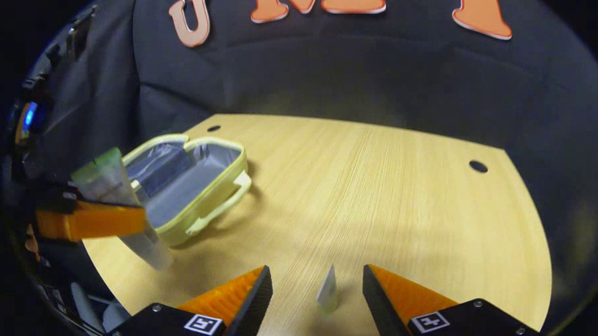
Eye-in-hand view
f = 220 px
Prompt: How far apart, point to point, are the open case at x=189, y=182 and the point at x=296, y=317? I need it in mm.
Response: 380 mm

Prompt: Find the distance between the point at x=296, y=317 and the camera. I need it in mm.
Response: 195 mm

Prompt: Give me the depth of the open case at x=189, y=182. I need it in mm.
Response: 435 mm

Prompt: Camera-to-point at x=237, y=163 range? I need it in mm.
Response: 392 mm

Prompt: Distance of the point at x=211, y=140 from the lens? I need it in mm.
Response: 483 mm

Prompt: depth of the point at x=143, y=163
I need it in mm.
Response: 516 mm

